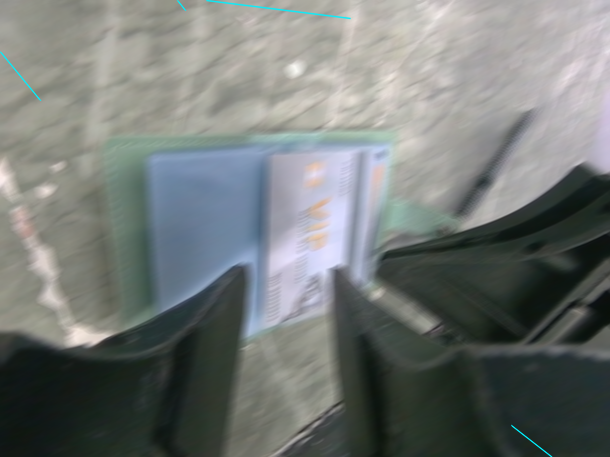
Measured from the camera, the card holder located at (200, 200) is 14.6 cm away.
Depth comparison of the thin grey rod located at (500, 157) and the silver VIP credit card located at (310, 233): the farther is the thin grey rod.
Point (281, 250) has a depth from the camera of 17.9 cm.
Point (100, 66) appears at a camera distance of 12.2 cm.
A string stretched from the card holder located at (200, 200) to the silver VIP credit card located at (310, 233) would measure 6.1 cm.
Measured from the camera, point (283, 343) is 21.6 cm away.
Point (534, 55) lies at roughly 31.2 cm from the camera.
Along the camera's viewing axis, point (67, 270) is 13.3 cm out.
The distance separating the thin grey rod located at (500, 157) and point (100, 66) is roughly 30.2 cm.
